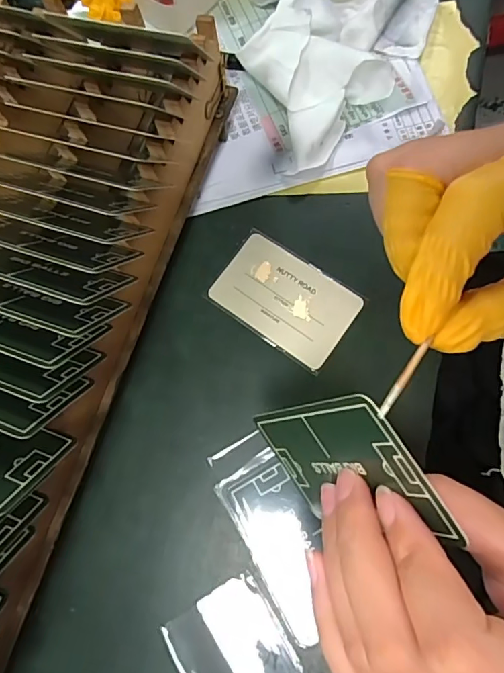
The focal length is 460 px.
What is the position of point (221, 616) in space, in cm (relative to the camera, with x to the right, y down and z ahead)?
(-1.8, 14.7, 26.0)

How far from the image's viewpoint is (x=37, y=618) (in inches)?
10.36

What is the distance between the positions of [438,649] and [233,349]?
185mm

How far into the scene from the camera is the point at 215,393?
0.281 meters

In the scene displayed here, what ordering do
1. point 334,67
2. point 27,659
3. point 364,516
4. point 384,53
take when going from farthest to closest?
point 384,53
point 334,67
point 27,659
point 364,516

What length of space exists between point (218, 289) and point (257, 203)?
66mm

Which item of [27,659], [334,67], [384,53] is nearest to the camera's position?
[27,659]

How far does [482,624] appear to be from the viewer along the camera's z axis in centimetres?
12.8

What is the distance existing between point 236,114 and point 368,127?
94 millimetres

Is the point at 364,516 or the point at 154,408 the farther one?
the point at 154,408

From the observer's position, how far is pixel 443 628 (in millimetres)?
128

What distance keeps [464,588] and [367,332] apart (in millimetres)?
166

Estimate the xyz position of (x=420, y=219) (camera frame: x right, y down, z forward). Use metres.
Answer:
(0.055, -0.040, 0.154)

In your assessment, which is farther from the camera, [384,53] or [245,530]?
[384,53]

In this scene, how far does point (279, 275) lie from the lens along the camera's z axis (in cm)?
29.5

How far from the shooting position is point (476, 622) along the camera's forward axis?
12.9 centimetres

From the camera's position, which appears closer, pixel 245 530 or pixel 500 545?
pixel 500 545

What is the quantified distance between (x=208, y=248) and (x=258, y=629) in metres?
0.219

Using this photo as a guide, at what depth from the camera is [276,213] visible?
305 millimetres

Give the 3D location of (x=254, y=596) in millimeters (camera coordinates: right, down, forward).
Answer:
(-1, 136, 261)

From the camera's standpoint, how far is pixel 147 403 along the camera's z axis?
0.281 metres

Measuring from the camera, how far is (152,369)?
28.5cm

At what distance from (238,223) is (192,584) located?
21.6cm
